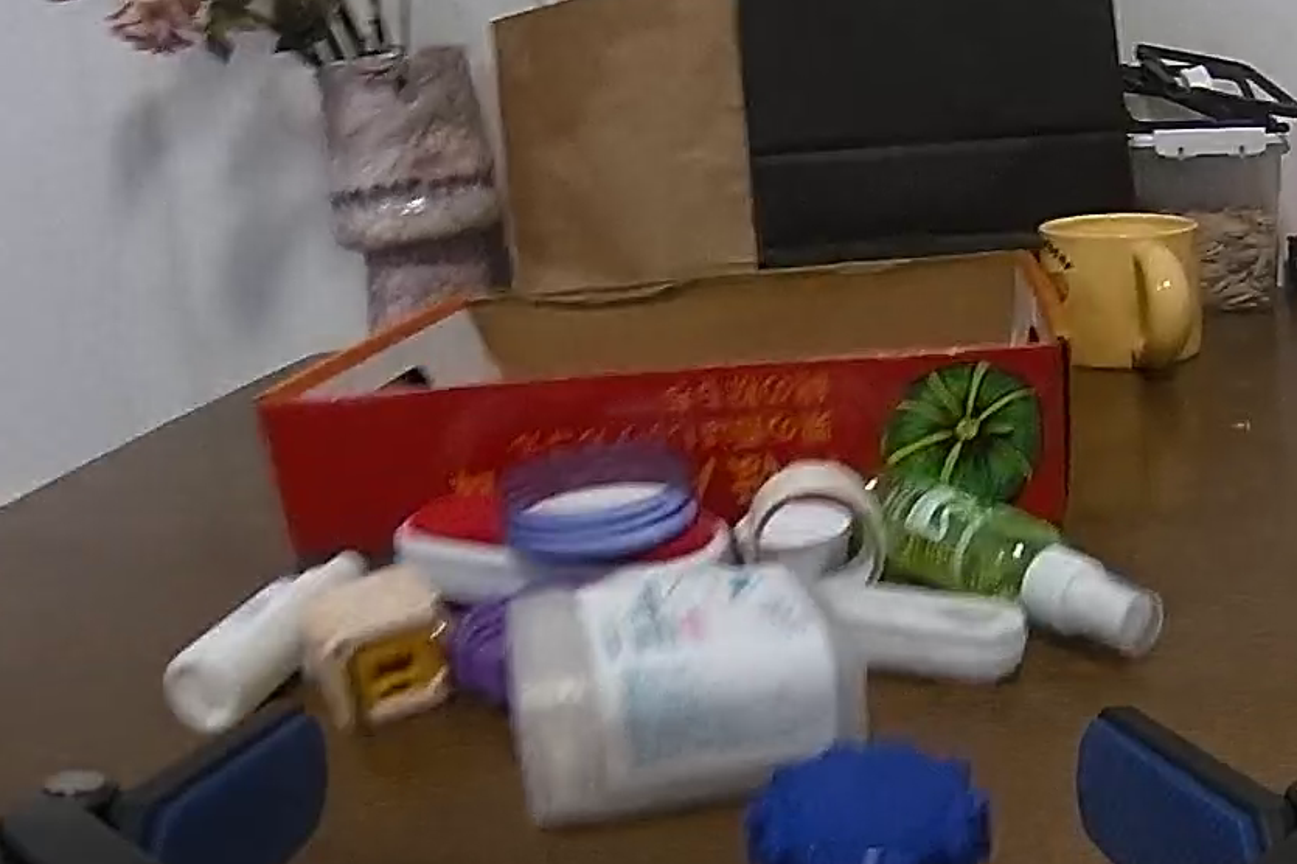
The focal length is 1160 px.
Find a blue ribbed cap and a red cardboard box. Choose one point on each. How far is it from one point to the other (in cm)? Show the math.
Blue ribbed cap: pixel (862, 832), depth ≈ 23.5 cm
Red cardboard box: pixel (483, 397), depth ≈ 44.9 cm
Gap in the image plane ≈ 15.7 cm
Depth gap = 44.9 − 23.5 = 21.4 cm
Distance = √(gap in the image plane² + depth gap²) = √(15.7² + 21.4²) = 26.5 cm
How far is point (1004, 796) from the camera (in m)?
0.27
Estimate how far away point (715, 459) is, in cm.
44.1
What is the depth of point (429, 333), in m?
0.63
